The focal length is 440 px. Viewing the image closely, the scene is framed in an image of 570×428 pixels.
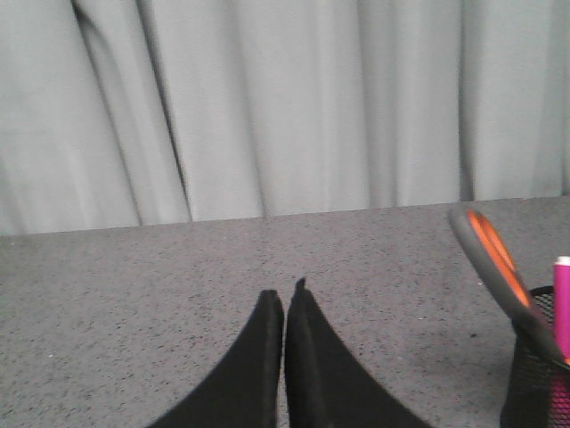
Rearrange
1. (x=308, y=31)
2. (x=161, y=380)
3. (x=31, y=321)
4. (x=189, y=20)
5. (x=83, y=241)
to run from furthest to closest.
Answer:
(x=83, y=241)
(x=308, y=31)
(x=189, y=20)
(x=31, y=321)
(x=161, y=380)

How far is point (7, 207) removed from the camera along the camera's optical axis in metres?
0.629

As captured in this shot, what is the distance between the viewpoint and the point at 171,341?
41.7cm

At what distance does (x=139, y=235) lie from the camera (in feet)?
2.001

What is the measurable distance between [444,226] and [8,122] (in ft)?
1.950

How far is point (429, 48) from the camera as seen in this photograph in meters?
0.561

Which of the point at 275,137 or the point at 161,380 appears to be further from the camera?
the point at 275,137

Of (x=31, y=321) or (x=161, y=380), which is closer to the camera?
(x=161, y=380)

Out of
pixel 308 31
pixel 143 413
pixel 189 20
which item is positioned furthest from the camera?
pixel 308 31

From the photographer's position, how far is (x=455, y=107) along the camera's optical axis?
1.996ft

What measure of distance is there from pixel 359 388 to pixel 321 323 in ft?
0.074

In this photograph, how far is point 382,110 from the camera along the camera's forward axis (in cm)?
61.4

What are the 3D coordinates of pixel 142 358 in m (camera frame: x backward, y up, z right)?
(-0.398, -0.146, -0.128)

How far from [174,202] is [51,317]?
0.721ft

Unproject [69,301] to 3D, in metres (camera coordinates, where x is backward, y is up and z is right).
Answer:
(-0.483, -0.115, -0.235)

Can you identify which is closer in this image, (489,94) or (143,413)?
(143,413)

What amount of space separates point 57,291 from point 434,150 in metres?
0.513

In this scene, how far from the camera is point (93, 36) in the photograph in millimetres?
554

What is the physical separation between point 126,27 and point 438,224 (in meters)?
0.468

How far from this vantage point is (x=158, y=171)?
60.5 cm

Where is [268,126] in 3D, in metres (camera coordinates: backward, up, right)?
(-0.628, 0.100, -0.024)

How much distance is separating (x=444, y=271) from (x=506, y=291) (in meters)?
0.253

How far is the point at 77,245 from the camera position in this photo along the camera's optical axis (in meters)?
0.596
